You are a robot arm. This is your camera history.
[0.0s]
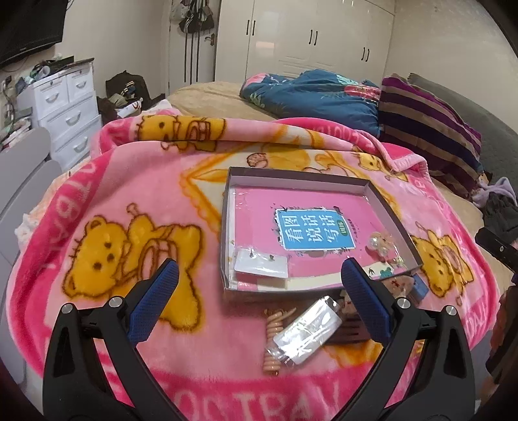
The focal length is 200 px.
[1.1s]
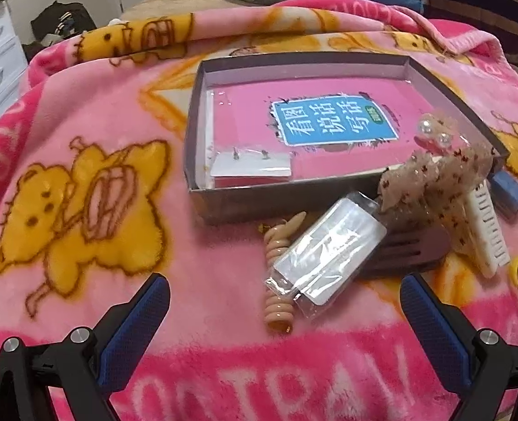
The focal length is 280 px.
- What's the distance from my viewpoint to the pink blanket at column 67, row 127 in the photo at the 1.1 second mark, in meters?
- 0.303m.
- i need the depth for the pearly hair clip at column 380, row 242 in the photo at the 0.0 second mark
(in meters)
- 0.271m.
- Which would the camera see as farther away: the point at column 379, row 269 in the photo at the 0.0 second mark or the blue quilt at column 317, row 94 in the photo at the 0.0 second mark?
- The blue quilt at column 317, row 94 in the photo at the 0.0 second mark.
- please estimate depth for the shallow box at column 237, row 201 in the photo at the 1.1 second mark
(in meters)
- 0.191m.
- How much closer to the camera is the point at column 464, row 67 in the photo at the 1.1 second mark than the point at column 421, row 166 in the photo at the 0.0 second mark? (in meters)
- 0.164m.
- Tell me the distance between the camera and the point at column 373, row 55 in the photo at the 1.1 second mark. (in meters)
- 0.333m.
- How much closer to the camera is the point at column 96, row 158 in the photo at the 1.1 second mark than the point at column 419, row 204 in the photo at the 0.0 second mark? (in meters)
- 0.132m.
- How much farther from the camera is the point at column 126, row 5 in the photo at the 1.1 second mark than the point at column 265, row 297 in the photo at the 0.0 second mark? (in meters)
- 2.106m.
